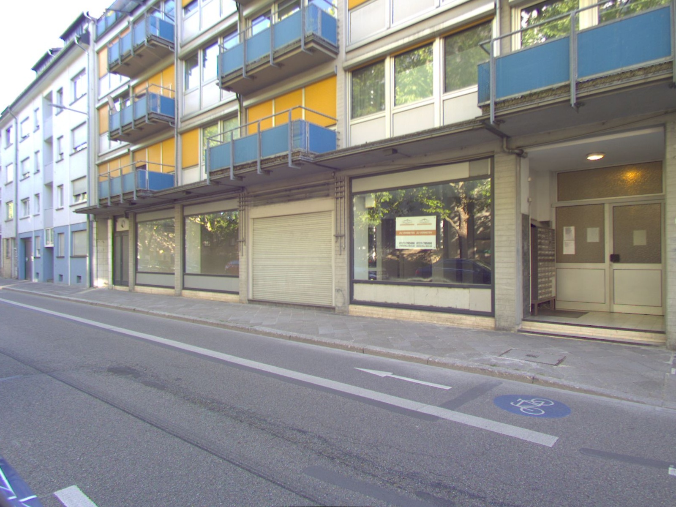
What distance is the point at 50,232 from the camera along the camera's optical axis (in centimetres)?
2612

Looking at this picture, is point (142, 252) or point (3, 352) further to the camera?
point (142, 252)

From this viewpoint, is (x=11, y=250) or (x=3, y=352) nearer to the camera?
(x=3, y=352)

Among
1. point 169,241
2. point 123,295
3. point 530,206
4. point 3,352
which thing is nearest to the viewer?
point 3,352

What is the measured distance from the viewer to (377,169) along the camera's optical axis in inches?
386

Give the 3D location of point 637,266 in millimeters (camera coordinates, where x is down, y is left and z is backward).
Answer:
(252, -6092, -8734)

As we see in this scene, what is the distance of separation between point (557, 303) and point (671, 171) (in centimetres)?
355

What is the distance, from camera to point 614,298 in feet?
29.5

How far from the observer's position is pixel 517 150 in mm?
7710

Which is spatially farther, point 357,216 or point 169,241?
point 169,241

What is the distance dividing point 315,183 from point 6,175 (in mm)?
34722

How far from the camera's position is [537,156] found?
27.6ft

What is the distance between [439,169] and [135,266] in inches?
571

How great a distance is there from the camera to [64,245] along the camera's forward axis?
24.0 metres

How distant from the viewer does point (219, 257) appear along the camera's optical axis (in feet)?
70.6

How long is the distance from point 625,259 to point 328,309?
6.65 m

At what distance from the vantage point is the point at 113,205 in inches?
643

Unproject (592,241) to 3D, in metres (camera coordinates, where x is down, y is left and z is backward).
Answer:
(-0.24, -5.47, -9.23)

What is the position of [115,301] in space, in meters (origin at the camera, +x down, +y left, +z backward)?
(1.71, 8.14, -15.22)

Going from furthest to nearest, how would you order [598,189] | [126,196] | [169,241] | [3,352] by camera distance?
[169,241]
[126,196]
[598,189]
[3,352]

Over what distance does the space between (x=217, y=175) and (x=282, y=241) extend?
2541 mm

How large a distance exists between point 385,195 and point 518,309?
4226 mm

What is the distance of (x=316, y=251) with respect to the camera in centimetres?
1121
